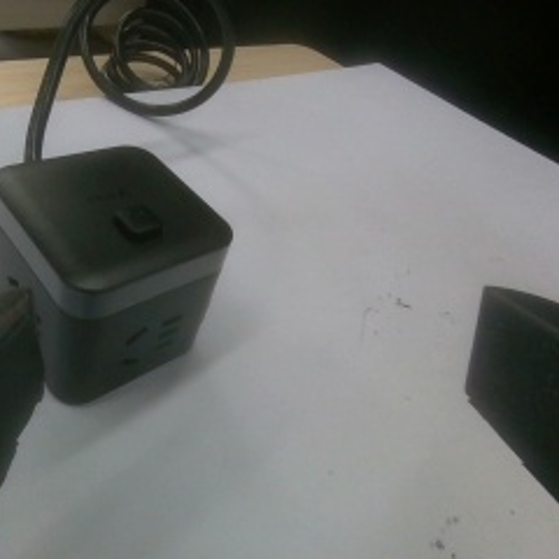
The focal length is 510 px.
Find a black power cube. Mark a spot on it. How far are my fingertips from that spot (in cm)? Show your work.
Where the fingertips would meet: pixel (248, 313), depth ≈ 11.4 cm
Black power cube: pixel (110, 262), depth ≈ 13.8 cm
Ahead = object depth - fingertip depth = 13.8 - 11.4 = 2.4 cm
Right of the fingertips ≈ -3.5 cm
Down from the fingertips ≈ -1.2 cm
Straight-line distance = sqrt(ahead^2 + right^2 + down^2) = sqrt(2.4^2 + (-3.5)^2 + (-1.2)^2) = 4.4 cm
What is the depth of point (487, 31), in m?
0.55
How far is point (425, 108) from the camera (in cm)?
47.5
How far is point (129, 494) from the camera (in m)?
0.15
